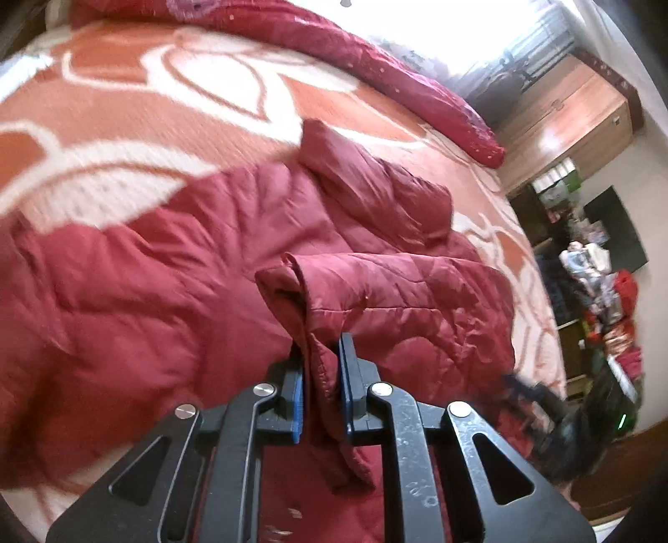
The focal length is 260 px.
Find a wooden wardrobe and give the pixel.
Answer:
(576, 113)

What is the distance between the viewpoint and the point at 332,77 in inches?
20.43

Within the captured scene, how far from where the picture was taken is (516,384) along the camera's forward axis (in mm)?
195

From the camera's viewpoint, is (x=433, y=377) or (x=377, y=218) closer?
(x=433, y=377)

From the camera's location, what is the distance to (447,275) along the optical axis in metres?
0.213

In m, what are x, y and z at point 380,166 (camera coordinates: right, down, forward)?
(0.082, -0.149, 0.329)

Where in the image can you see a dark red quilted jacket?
(167,272)

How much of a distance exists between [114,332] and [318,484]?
16.1 cm

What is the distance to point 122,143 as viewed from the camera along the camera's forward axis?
19.8 centimetres

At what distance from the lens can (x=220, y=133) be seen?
27.0 cm

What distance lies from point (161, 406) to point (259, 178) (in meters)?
0.207

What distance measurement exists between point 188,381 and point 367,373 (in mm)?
109

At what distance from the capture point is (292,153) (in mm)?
314

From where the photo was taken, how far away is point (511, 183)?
1597 mm

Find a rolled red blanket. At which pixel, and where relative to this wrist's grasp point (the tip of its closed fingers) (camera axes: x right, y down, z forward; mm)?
(376, 54), offset (174, -720, 446)

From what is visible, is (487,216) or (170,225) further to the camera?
(487,216)

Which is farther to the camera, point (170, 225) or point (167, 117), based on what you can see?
point (167, 117)

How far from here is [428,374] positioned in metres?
0.169

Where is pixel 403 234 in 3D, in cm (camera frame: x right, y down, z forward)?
(9.9, -4.7, 29.9)
